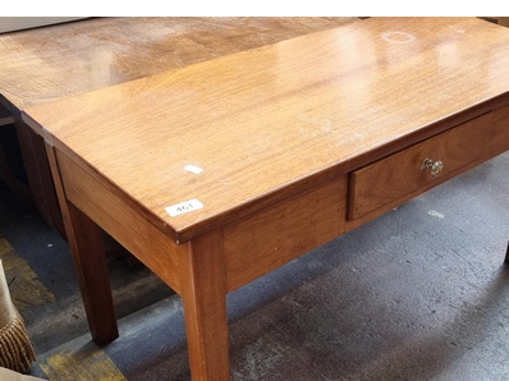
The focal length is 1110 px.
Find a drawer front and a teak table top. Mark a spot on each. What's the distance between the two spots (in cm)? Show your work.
Drawer front: at (416, 168), depth ≈ 184.6 cm
Teak table top: at (292, 110), depth ≈ 181.4 cm
Gap in the image plane ≈ 22.5 cm
Depth gap = 184.6 - 181.4 = 3.2 cm
Distance = √(gap in the image plane² + depth gap²) = √(22.5² + 3.2²) = 22.7 cm
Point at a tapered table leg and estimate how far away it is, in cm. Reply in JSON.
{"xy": [207, 335], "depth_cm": 168.6}
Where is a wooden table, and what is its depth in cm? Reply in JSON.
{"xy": [290, 156], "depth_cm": 168.8}
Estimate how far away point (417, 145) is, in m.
1.821
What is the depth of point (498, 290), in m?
2.335
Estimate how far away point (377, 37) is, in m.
2.131
